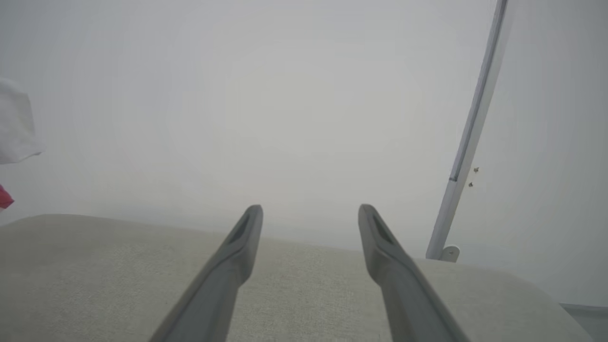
camera distance: the point at (273,178) less than the point at (411,62)? (yes/no)
Answer:
No.
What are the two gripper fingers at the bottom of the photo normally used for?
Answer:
They are normally used for grasping and holding objects.
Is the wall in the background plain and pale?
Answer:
Yes, the background wall is plain and pale.
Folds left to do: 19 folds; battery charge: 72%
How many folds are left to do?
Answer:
There are 19 folds left to do.
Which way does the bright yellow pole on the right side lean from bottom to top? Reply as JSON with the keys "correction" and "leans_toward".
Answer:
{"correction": "The pole is grey, not bright yellow.", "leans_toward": "right"}
Range to the slanted pole at (474,128)?
Answer:
51 centimetres.
